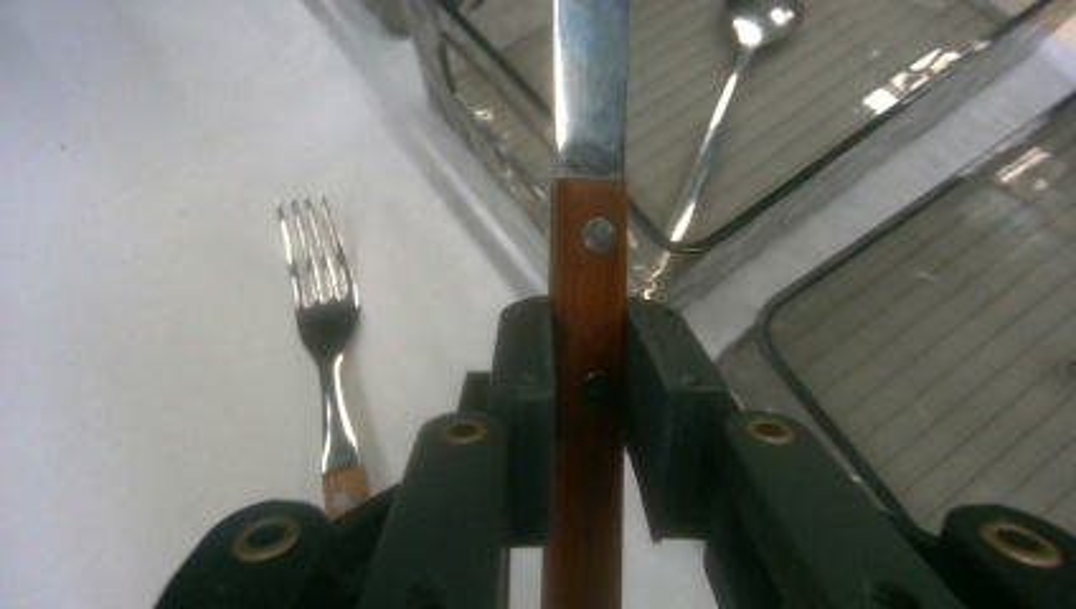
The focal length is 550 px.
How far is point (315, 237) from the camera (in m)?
0.23
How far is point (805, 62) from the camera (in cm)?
25.7
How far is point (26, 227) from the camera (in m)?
0.23
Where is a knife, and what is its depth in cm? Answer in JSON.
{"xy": [587, 219], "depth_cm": 8.0}
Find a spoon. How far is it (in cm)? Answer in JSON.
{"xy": [760, 26], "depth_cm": 26.3}
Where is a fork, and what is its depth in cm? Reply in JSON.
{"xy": [323, 282], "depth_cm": 21.9}
